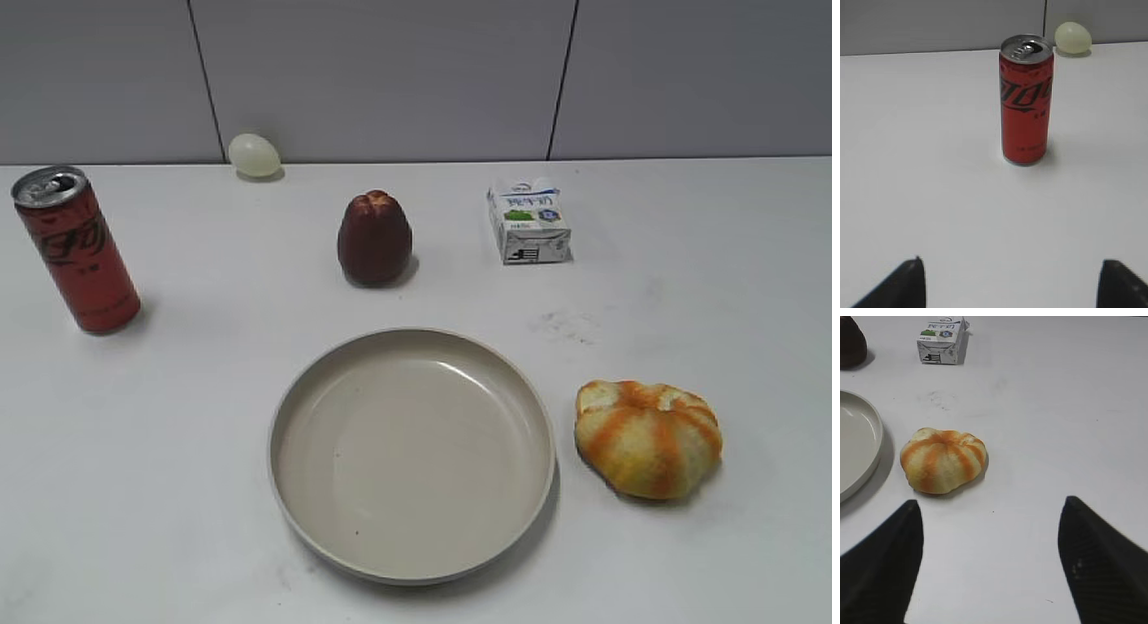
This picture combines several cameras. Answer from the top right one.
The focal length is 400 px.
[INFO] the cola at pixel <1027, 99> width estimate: 51 mm.
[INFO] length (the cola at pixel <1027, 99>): 145 mm.
